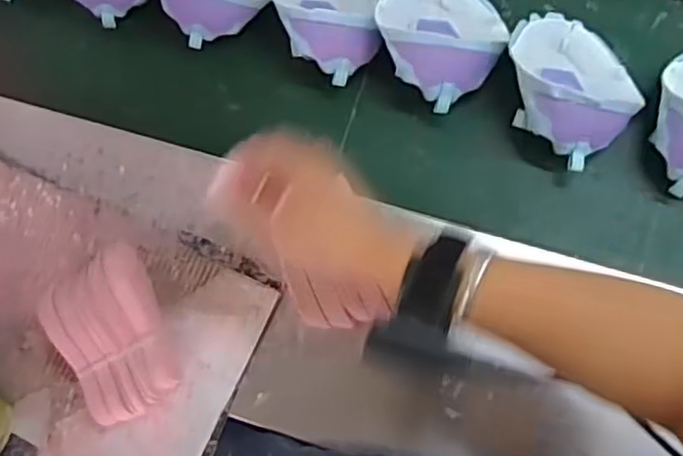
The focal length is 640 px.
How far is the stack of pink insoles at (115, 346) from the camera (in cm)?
60.7
